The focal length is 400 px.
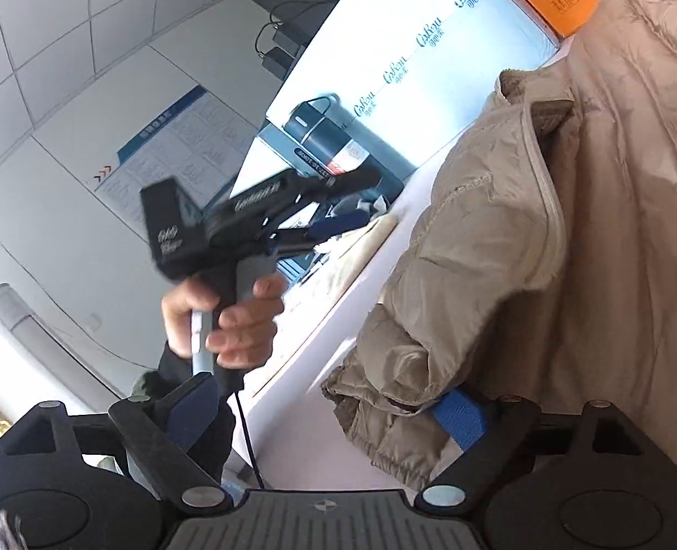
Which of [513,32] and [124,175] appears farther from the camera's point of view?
[124,175]

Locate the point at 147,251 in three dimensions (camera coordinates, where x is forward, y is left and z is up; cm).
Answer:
(237.1, 119.8, 15.1)

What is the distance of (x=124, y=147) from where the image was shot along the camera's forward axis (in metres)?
2.443

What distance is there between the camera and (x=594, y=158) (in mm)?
186

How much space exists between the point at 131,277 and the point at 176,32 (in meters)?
2.131

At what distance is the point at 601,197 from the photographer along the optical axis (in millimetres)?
167

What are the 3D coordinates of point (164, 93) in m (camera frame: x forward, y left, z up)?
(2.652, 1.292, 1.365)

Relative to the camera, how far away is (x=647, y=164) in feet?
0.493

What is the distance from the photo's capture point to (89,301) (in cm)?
213.3

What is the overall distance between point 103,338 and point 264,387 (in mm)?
2101

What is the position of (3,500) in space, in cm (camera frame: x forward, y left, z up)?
(4.1, 5.3, -3.6)

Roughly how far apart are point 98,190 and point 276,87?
64.86 inches

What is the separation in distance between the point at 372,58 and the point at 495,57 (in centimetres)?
19.1

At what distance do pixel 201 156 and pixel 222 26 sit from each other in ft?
4.569

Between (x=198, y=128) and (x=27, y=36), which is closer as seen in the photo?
(x=27, y=36)

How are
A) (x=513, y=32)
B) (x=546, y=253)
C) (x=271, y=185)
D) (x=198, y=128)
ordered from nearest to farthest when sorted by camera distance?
(x=546, y=253)
(x=271, y=185)
(x=513, y=32)
(x=198, y=128)

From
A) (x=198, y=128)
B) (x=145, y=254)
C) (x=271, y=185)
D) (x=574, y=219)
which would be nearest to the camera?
(x=574, y=219)

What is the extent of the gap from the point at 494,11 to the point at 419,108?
0.206 m

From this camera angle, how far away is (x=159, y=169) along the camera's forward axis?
2523mm

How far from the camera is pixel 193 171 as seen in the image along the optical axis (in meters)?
2.628

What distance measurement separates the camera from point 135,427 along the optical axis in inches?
2.93

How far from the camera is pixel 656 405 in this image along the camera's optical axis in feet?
0.299

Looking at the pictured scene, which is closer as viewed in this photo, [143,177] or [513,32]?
[513,32]
